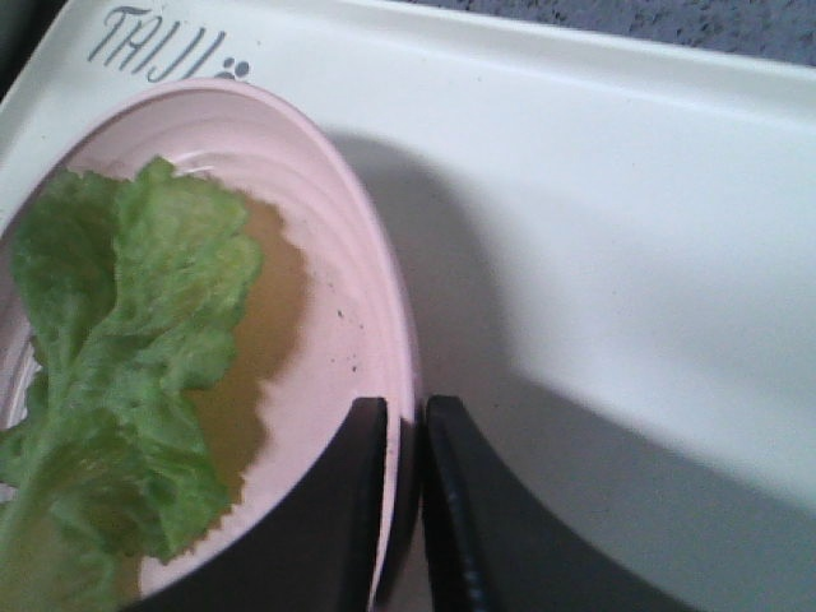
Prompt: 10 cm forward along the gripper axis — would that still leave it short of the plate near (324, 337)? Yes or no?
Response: no

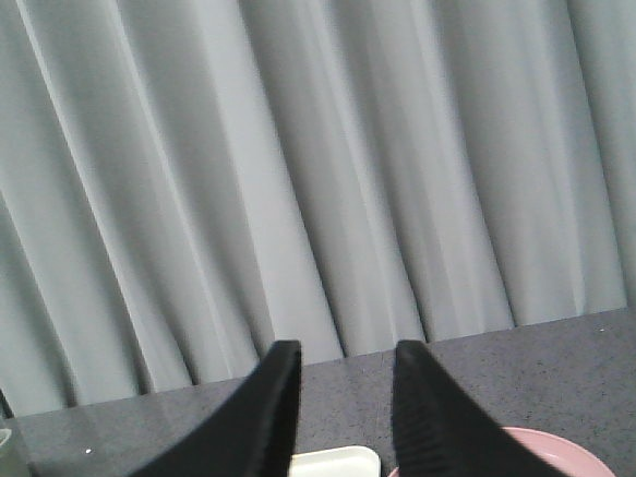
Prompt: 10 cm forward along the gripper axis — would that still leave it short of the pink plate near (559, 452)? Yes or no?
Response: yes

